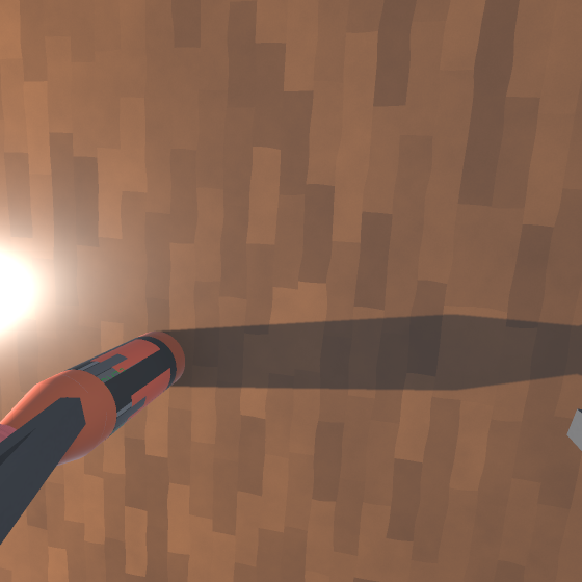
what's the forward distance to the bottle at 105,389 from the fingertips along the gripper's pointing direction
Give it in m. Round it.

About 0.11 m, forward only.

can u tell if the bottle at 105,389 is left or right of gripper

For the bottle at 105,389, it's left.

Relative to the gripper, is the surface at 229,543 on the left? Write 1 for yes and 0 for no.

1

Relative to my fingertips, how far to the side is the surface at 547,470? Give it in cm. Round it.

Roughly 17 cm right.

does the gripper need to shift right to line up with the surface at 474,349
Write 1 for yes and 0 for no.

1

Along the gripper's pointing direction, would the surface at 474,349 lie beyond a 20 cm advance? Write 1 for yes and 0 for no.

0

